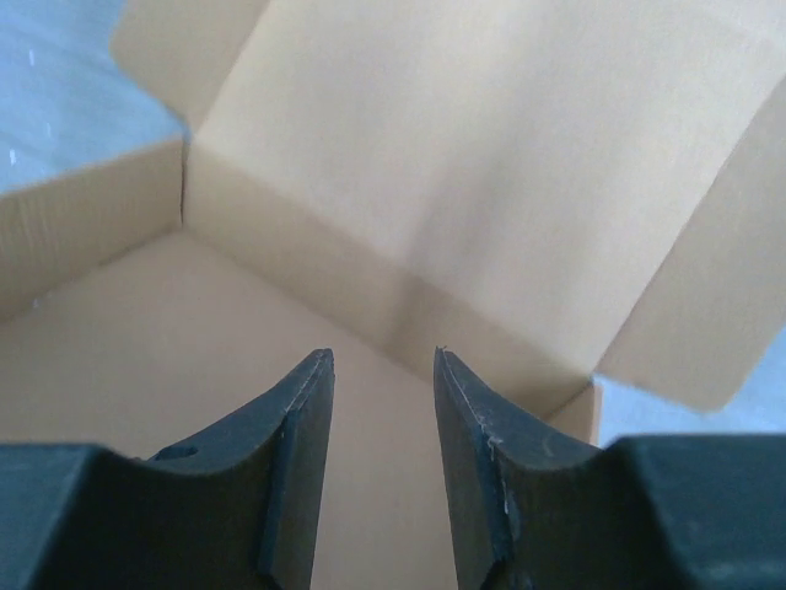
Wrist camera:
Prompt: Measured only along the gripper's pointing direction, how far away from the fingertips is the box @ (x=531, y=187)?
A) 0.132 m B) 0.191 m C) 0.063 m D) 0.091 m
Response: A) 0.132 m

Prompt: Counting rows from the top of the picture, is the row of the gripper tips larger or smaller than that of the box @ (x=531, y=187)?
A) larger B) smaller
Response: A) larger

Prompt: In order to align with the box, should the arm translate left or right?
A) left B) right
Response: B) right

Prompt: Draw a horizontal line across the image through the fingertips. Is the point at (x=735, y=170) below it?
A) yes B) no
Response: B) no

